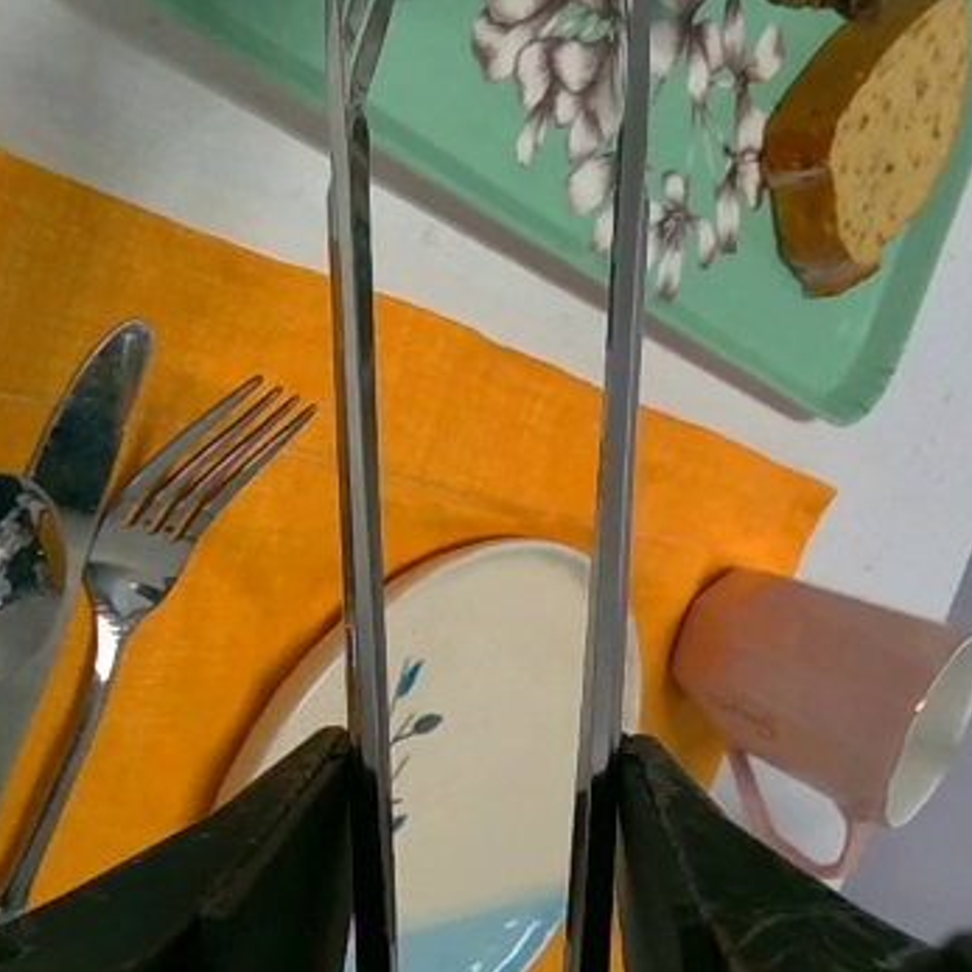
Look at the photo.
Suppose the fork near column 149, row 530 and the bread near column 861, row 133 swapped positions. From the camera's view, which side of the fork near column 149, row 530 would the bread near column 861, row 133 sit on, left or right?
Left.
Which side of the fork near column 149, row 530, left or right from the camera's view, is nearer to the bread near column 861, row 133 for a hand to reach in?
Right.
